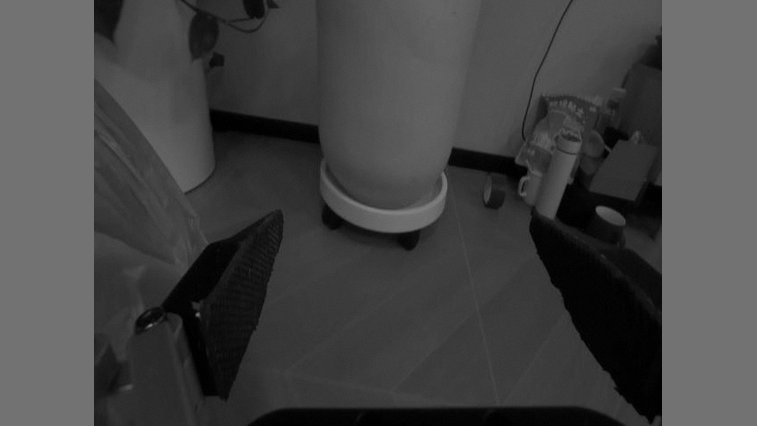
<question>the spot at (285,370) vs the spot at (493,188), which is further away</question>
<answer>the spot at (493,188)</answer>
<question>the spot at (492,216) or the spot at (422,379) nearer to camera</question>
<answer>the spot at (422,379)</answer>
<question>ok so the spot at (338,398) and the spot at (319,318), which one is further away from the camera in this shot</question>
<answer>the spot at (319,318)</answer>
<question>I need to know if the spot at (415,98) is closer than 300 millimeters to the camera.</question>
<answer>no</answer>
